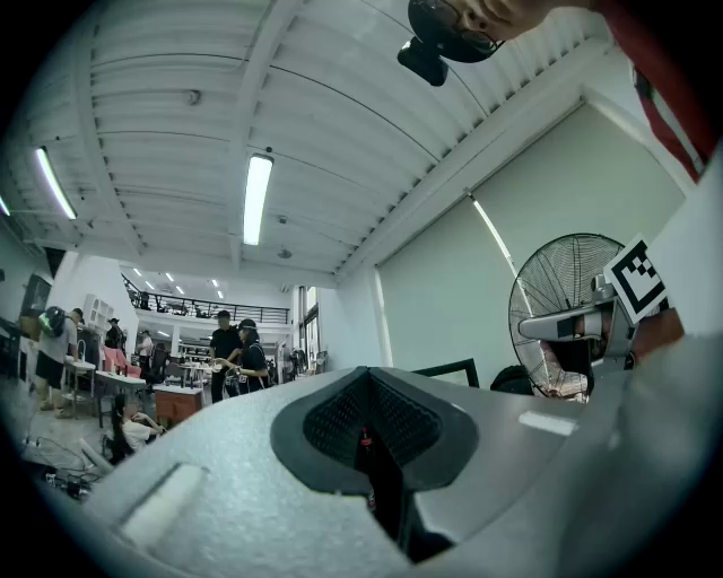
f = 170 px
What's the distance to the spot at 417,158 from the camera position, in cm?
150.5

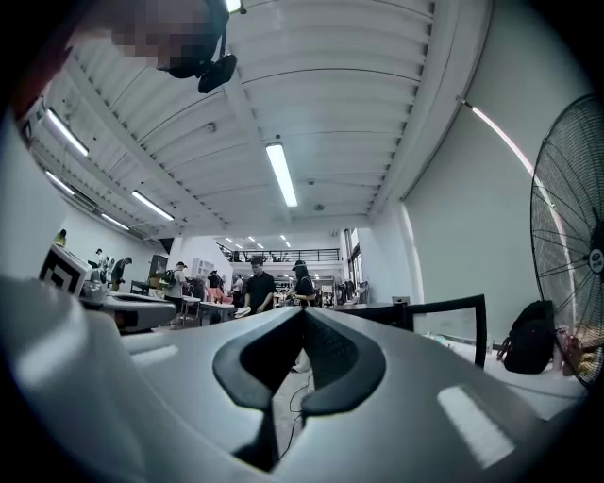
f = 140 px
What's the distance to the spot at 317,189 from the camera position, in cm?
246.2

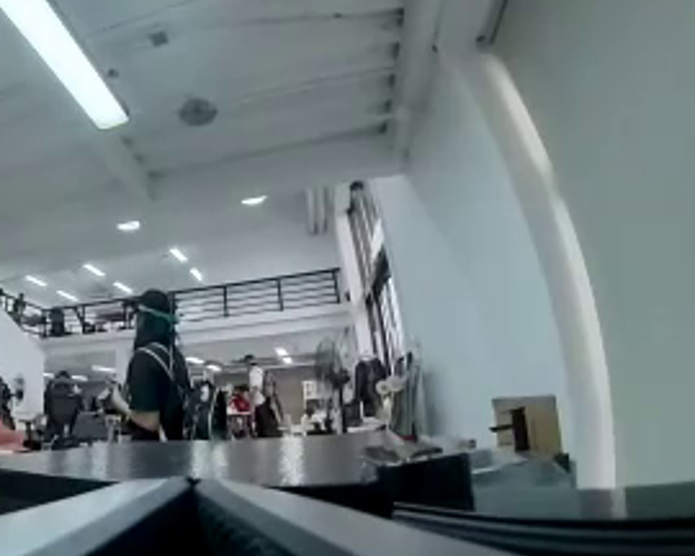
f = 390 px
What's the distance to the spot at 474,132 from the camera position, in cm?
182.1

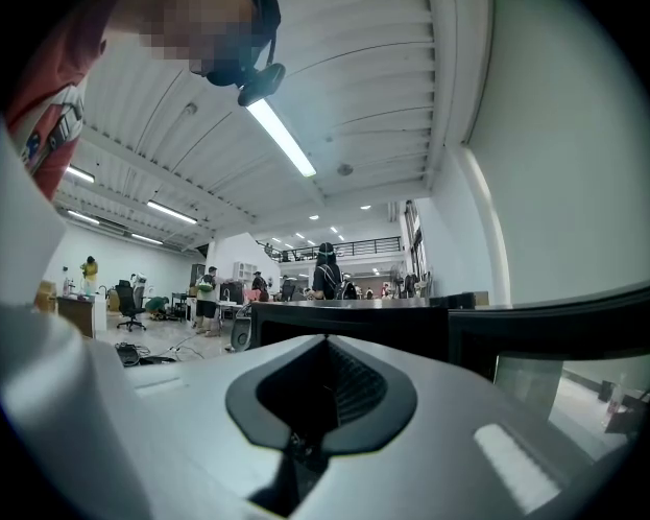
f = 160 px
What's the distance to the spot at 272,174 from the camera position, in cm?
227.9

